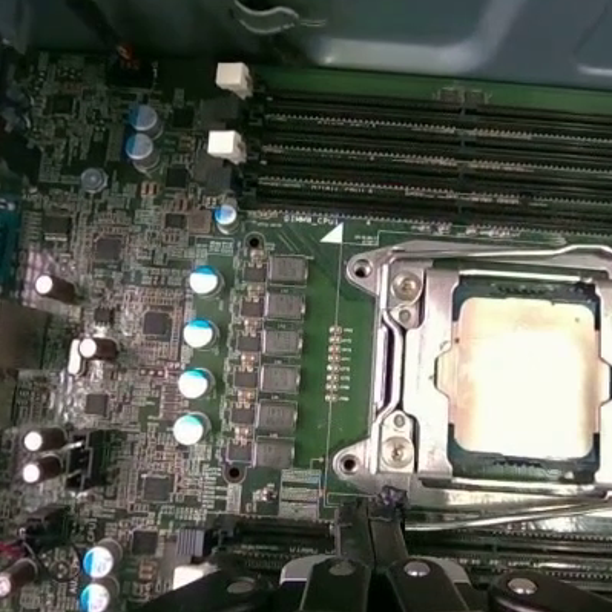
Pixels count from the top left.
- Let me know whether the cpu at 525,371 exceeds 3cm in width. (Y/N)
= Y
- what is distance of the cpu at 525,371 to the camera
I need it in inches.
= 6.7
